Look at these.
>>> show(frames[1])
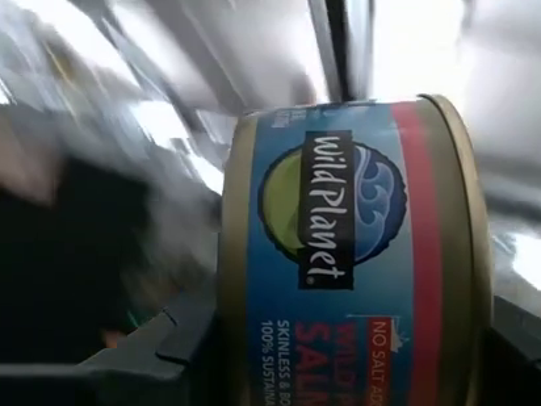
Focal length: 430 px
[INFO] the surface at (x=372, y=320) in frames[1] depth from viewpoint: 6.7 centimetres.
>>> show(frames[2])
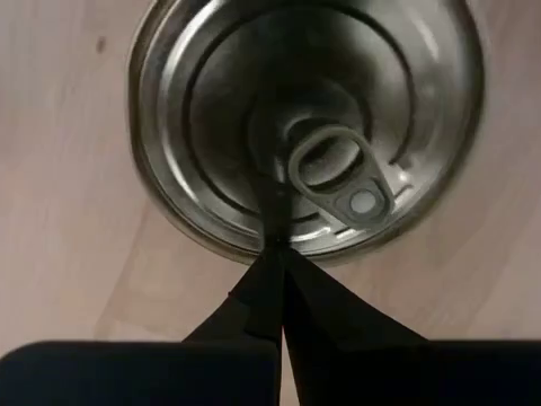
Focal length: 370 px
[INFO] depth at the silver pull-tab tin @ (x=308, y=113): 13.6 centimetres.
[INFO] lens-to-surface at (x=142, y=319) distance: 15.5 centimetres.
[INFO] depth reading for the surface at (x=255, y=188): 14.2 centimetres.
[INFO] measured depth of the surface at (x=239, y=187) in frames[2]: 14.2 centimetres.
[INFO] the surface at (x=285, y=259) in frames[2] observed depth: 9.8 centimetres.
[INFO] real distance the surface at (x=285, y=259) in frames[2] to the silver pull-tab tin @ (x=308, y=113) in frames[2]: 6.2 centimetres.
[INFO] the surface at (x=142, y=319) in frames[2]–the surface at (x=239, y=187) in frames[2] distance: 7.3 centimetres.
